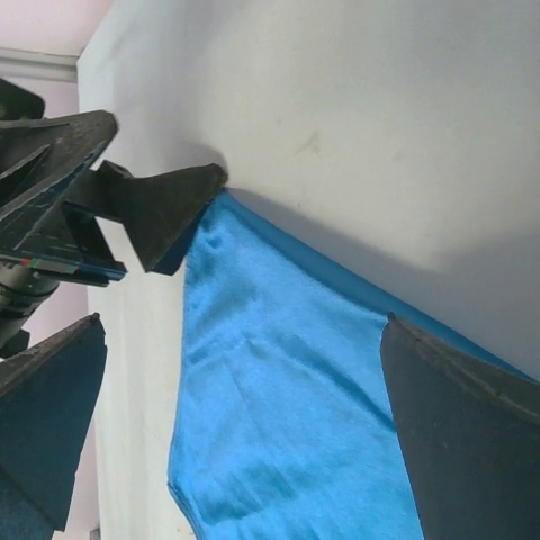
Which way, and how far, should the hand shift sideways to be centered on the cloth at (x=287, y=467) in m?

0.021 m to the right

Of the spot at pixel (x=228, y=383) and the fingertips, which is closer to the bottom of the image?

the spot at pixel (x=228, y=383)

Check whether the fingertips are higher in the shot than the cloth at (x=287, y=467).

yes

